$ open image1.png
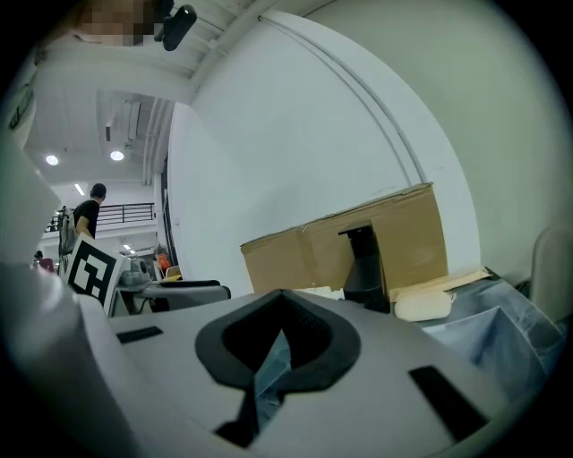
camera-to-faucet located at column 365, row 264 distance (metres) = 0.17
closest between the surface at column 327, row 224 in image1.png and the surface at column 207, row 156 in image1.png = surface at column 327, row 224 in image1.png
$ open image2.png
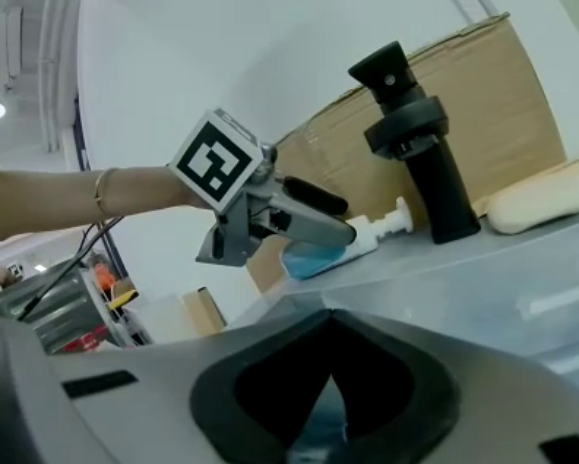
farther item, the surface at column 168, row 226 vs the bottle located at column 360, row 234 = surface at column 168, row 226
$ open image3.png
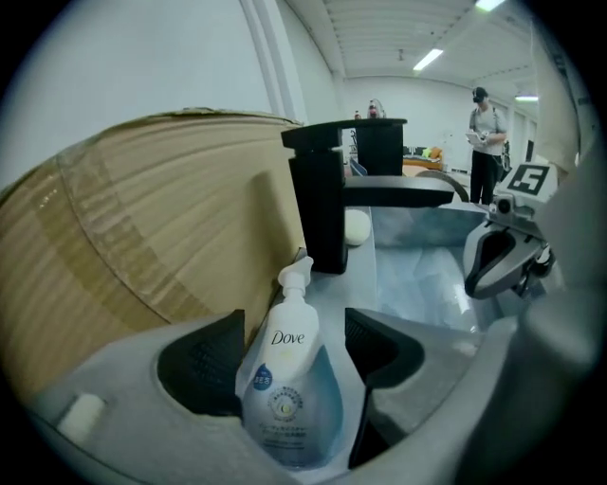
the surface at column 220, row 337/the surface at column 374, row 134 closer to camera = surface at column 220, row 337
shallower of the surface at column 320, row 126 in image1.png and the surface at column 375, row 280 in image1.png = surface at column 375, row 280 in image1.png
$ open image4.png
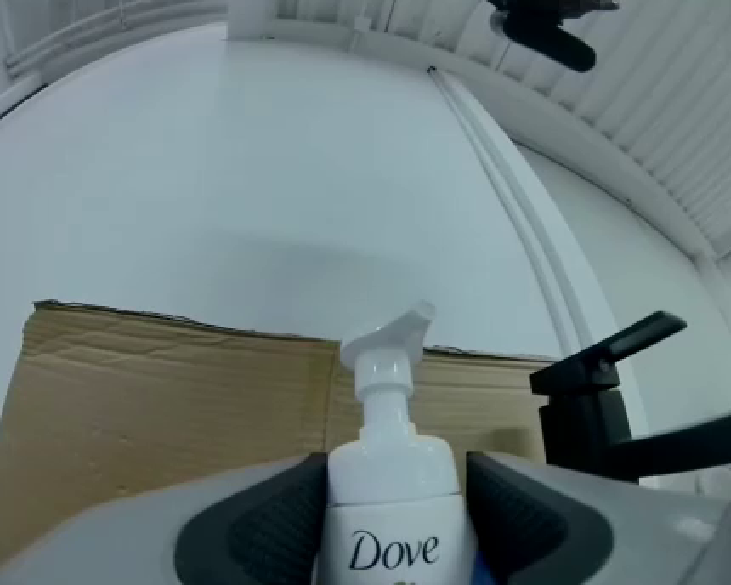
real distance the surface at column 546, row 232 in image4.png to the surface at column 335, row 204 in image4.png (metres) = 0.33
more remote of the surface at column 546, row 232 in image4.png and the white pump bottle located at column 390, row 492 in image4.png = surface at column 546, row 232 in image4.png
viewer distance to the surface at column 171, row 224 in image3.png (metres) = 0.06
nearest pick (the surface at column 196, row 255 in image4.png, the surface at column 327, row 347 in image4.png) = surface at column 327, row 347 in image4.png
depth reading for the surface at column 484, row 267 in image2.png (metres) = 0.13
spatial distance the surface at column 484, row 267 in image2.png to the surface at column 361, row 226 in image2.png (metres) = 0.14
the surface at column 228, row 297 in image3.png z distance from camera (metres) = 0.10
